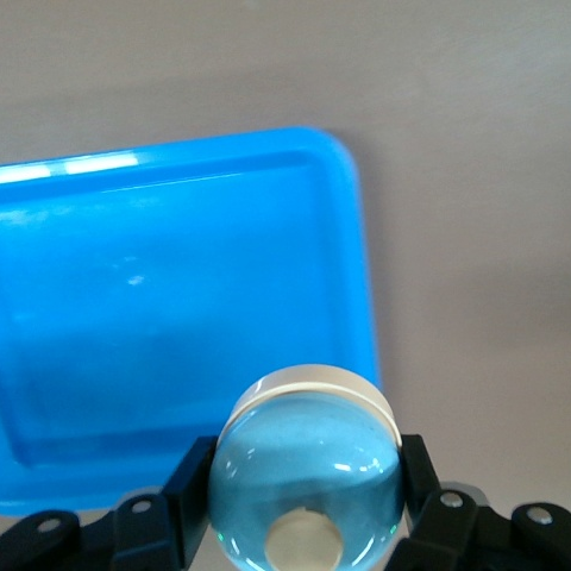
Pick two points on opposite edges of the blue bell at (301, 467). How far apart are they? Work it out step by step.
Physical size ≈ 5.5 cm
Edge pixels: (211, 467), (401, 467)
Apparent size = 401 - 211 = 190 px
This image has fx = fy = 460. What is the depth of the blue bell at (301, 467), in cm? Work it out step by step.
Distance from the camera = focal length × physical size / apparent size = 460 × 5.5 / 190 = 13.3 cm
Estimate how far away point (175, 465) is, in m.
0.371
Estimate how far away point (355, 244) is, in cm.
30.5
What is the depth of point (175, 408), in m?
0.368
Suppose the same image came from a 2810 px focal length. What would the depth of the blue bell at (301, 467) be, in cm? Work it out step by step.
Distance from the camera = focal length × physical size / apparent size = 2810 × 5.5 / 190 = 81.3 cm
